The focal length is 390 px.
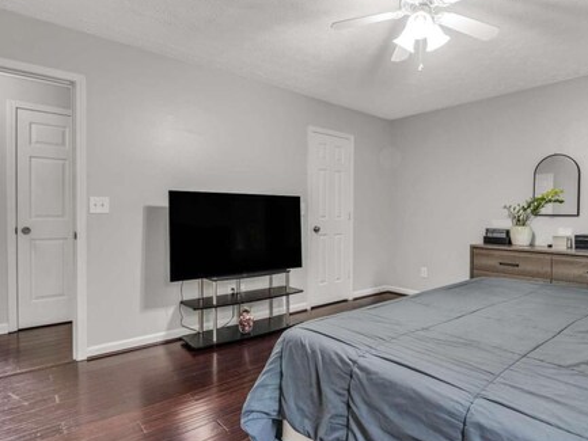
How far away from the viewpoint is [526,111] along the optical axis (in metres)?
3.69

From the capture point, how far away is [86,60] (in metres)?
2.98

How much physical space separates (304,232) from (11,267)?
266 cm

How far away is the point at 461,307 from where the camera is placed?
1.82 m

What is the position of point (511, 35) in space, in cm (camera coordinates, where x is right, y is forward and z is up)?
(153, 256, 130)

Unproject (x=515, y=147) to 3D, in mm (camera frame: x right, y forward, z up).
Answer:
(2289, 3792, 757)

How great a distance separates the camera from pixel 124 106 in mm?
3146

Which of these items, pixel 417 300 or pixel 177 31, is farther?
pixel 177 31

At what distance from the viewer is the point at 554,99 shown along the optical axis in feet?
11.4

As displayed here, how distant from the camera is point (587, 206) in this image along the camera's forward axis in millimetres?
3295

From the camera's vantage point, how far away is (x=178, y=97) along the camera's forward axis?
3.38 metres

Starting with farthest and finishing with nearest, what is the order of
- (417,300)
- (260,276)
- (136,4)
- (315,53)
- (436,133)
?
1. (436,133)
2. (260,276)
3. (315,53)
4. (136,4)
5. (417,300)

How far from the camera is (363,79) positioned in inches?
140

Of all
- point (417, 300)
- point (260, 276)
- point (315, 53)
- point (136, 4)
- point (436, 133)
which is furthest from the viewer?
point (436, 133)

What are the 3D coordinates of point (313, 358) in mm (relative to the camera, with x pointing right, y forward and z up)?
(76, 1443, -499)

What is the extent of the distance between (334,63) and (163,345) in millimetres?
2704

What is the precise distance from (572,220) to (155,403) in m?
3.67

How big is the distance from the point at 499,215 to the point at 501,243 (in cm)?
42

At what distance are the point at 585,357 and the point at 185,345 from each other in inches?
113

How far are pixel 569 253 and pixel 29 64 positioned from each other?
166 inches

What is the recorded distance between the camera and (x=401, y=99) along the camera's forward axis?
4.15 metres

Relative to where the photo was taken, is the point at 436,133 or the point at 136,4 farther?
the point at 436,133

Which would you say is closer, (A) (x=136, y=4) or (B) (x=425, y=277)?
(A) (x=136, y=4)
